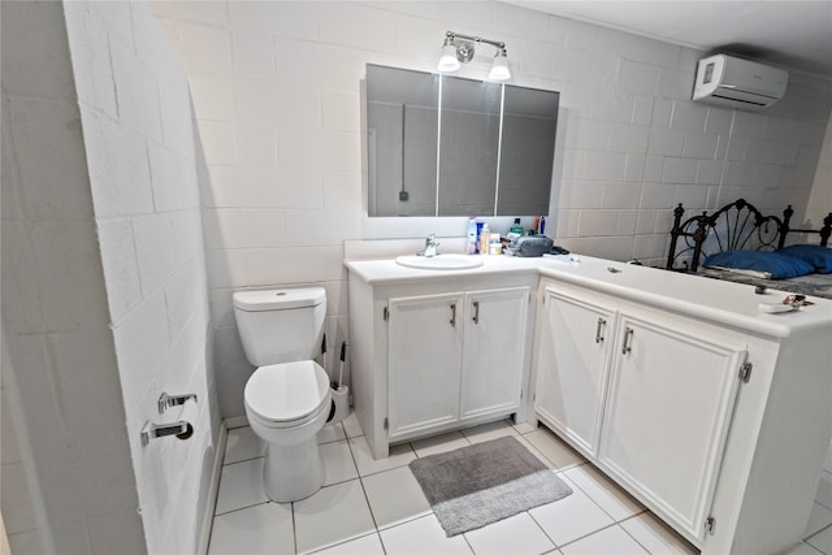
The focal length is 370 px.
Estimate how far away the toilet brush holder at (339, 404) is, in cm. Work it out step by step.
Edges: (341, 385), (339, 422)
Actual size: about 20.9 cm
Size in pixels = sqrt((341 - 339)^2 + (422 - 385)^2) = 37 px
Distance = focal length * actual size / size in pixels = 370 * 20.9 / 37 = 209.0 cm
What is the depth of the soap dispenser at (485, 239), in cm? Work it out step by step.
Edges: (486, 223), (483, 254)
Actual size: about 19.6 cm
Size in pixels = sqrt((486 - 483)^2 + (254 - 223)^2) = 31 px
Distance = focal length * actual size / size in pixels = 370 * 19.6 / 31 = 233.9 cm
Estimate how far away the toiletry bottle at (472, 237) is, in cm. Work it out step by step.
Edges: (472, 217), (472, 254)
Actual size: about 23.1 cm
Size in pixels = 254 - 217 = 37 px
Distance = focal length * actual size / size in pixels = 370 * 23.1 / 37 = 231.0 cm
